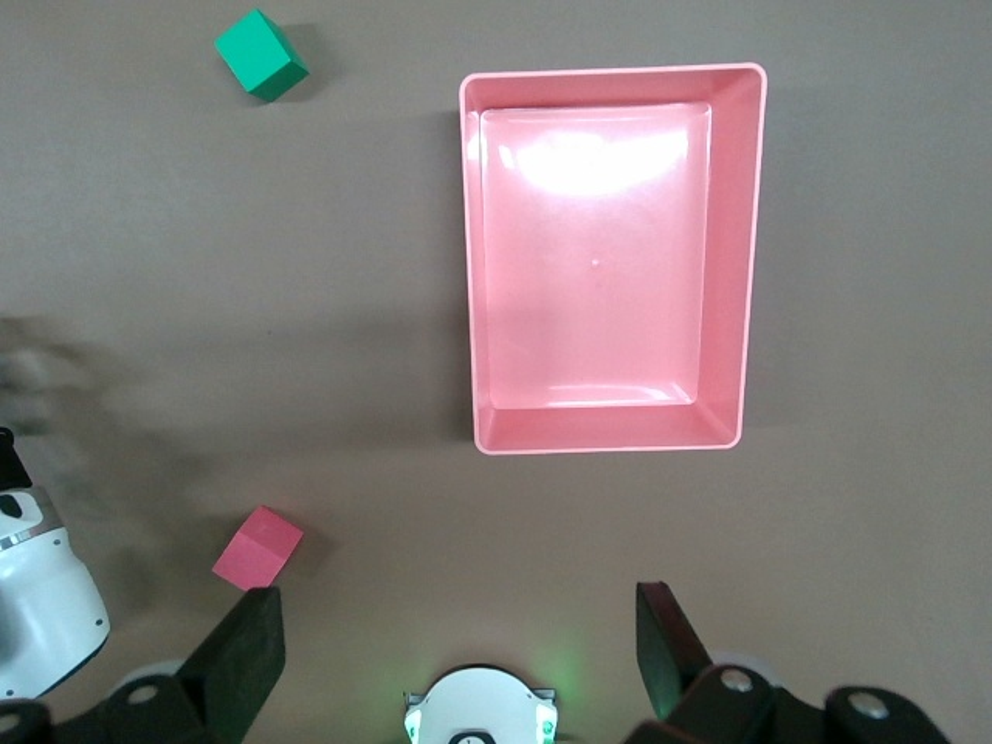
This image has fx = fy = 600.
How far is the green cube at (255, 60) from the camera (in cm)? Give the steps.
True size ≈ 5.4 cm
Edge pixels: (236, 75), (286, 38)
Size in the image = √((286 - 236)² + (75 - 38)²) = 62 px
Distance from the camera = focal length × true size / size in the image = 600 × 5.4 / 62 = 52.3 cm
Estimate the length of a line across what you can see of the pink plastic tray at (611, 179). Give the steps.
True size ≈ 32.4 cm
Edge pixels: (612, 70), (626, 448)
Size in the image = √((626 - 612)² + (448 - 70)²) = 378 px
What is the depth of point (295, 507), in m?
0.68
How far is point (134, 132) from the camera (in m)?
0.57
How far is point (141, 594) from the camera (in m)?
0.72
